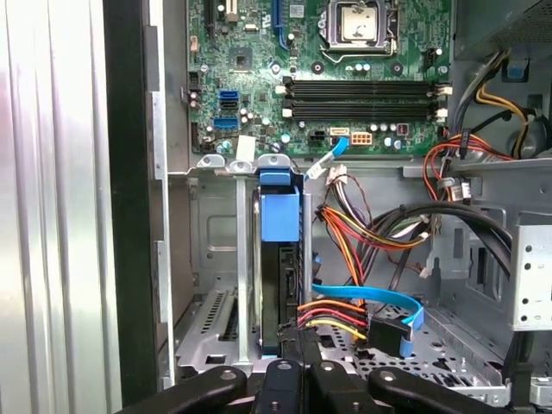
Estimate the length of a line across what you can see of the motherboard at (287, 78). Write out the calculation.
Physical size ~ 24.8 cm
Edge pixels: (188, 78), (448, 78)
Apparent size = 448 - 188 = 260 px
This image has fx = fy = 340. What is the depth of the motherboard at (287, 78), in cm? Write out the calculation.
Distance from the camera = focal length * physical size / apparent size = 340 * 24.8 / 260 = 32.4 cm
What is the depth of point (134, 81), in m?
0.168
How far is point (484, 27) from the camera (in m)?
0.288
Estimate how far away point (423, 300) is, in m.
0.355
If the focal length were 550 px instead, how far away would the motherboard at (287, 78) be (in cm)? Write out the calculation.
Distance from the camera = focal length * physical size / apparent size = 550 * 24.8 / 260 = 52.5 cm
